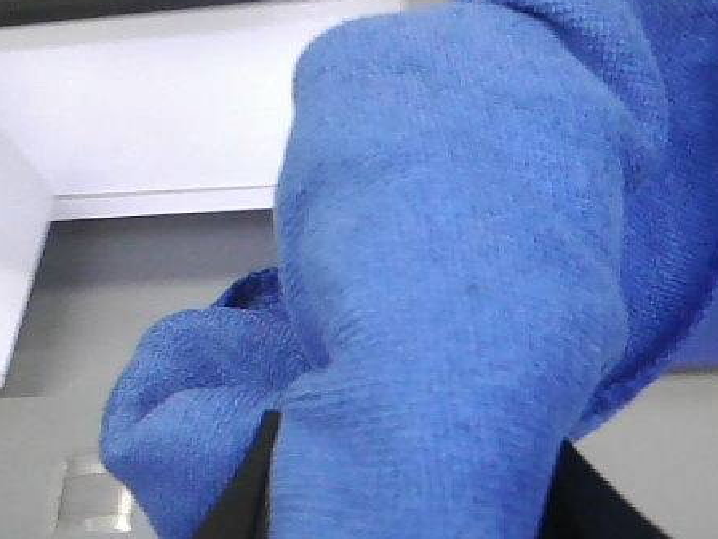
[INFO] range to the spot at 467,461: 9 centimeters
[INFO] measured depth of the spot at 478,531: 8 centimeters
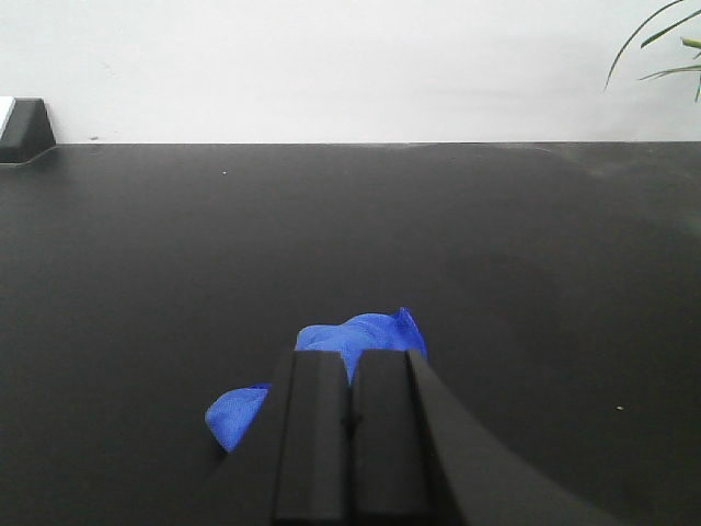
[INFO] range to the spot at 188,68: 78 centimeters
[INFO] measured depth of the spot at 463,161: 74 centimeters
